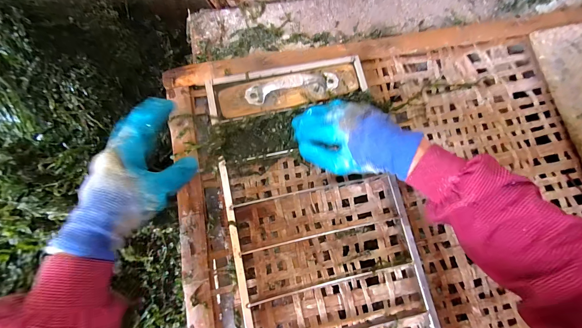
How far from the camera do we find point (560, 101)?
432 millimetres

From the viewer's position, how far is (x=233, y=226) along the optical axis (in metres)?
0.353

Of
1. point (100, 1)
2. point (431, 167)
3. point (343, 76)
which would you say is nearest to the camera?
point (431, 167)

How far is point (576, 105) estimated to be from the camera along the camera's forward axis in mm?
421

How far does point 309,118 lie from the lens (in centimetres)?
37.5

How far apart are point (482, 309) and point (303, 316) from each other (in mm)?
255

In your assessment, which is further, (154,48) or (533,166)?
(154,48)

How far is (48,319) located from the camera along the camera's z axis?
0.658ft

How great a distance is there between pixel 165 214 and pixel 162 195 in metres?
0.176

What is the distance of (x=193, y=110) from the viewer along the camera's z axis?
0.408m

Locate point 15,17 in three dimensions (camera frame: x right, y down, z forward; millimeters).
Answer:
(-374, -198, 355)

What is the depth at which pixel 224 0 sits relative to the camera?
493 millimetres

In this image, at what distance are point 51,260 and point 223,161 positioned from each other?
0.201 metres

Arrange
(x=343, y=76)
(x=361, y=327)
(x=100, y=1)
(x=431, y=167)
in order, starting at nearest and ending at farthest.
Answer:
(x=431, y=167)
(x=361, y=327)
(x=343, y=76)
(x=100, y=1)

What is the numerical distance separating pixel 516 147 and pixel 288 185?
1.248ft

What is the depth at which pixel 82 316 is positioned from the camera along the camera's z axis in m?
0.211

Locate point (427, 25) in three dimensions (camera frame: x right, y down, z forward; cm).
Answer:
(26.2, -26.5, 50.0)

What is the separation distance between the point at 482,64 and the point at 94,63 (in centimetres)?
65.9

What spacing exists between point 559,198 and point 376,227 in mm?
301

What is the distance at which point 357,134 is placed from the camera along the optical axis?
0.311 metres

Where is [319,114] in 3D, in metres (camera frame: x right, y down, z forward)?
(0.040, -0.070, 0.367)

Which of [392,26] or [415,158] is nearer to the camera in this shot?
[415,158]

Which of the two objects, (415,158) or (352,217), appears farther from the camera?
(352,217)
